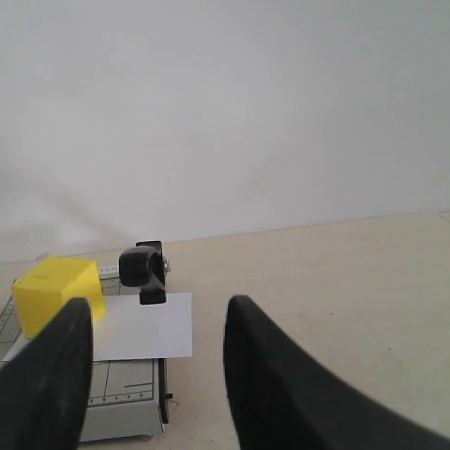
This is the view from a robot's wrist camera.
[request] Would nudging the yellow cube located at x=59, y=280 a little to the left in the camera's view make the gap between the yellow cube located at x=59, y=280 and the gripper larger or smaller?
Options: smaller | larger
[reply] larger
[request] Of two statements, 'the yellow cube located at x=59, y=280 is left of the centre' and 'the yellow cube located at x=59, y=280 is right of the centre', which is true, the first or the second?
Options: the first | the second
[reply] the first
